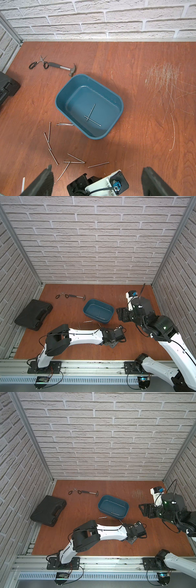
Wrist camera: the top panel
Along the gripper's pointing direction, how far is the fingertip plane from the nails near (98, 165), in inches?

Roughly 8.5 in ahead of the tips.

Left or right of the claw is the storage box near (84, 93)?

My answer: left.

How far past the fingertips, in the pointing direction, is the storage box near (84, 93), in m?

Approx. 0.424 m.

